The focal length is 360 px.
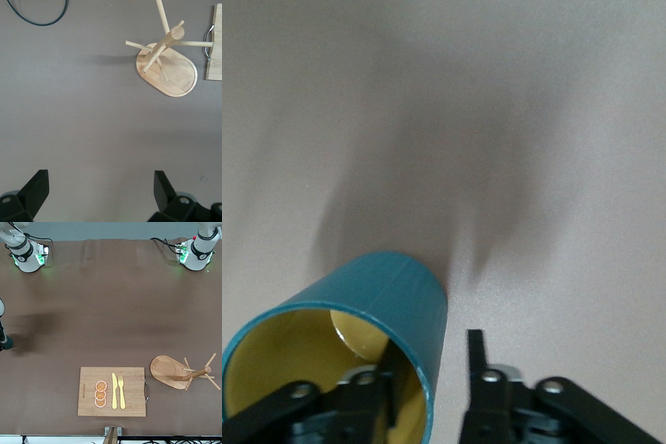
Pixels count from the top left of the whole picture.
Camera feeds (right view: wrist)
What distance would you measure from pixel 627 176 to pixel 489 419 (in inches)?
6.44

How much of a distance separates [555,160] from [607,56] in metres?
0.063

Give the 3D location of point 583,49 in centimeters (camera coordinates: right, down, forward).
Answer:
(7.7, -9.6, 19.4)

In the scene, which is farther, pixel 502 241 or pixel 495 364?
pixel 502 241

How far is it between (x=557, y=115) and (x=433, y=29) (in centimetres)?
8.5

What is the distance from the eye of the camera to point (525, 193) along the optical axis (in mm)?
207

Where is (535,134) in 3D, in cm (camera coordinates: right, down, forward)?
(5.3, -5.0, 20.2)

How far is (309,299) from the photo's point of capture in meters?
0.126

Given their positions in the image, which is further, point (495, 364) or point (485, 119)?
point (485, 119)

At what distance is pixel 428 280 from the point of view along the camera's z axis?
198 millimetres

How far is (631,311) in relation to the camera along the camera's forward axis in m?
0.210

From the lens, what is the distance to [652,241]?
0.204 meters

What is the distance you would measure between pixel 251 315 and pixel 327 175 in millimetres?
103

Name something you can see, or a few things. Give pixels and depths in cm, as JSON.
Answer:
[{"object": "cup", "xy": [348, 346], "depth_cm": 21.3}]

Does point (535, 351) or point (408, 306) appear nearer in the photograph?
point (408, 306)

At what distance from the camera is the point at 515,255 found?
0.695ft

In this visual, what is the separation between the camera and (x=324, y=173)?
0.707 ft

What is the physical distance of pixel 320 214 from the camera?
21.9 cm
